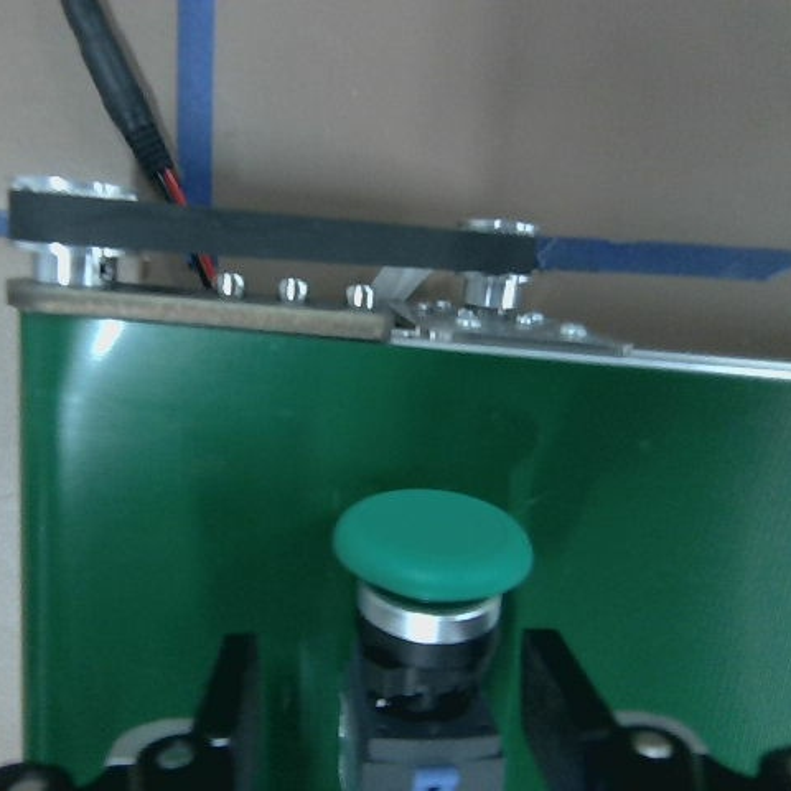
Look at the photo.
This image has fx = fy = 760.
How far is the green-capped button seen at (430, 551) displaced sideways from the gripper fingers? Answer in metres.
Answer: right: 0.008 m
Tell me the up/down offset of the green-capped button seen at (430, 551) relative to the end effector's line of sight in the wrist image.
Options: down: 0.029 m | up: 0.029 m
Answer: up: 0.029 m
Could you estimate how far the green-capped button seen at (430, 551) is from the camera?
Options: 0.642 m | 0.243 m | 0.395 m | 0.149 m
Answer: 0.149 m
